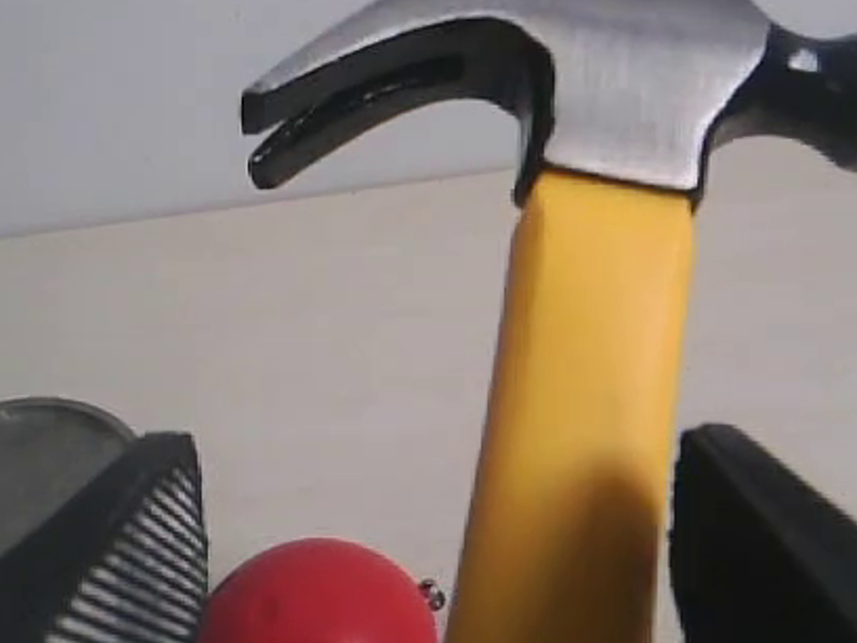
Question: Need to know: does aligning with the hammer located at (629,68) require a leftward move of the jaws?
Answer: no

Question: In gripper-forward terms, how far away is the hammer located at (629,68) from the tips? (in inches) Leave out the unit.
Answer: 1.1

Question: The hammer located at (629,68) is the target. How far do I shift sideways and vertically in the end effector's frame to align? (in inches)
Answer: right 0.9, up 1.8

